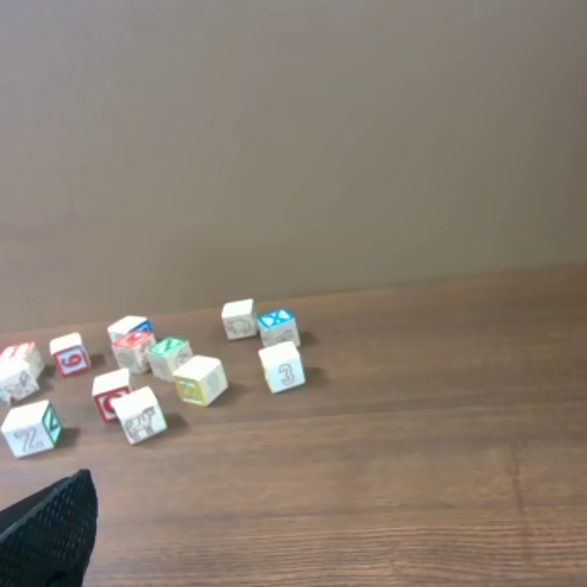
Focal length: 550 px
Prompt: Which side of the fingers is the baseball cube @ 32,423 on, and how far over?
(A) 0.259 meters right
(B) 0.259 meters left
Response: B

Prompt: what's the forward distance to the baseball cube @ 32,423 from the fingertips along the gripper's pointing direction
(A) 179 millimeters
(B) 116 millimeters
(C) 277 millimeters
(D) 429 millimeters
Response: C

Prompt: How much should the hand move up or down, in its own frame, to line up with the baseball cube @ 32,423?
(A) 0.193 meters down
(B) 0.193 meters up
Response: A

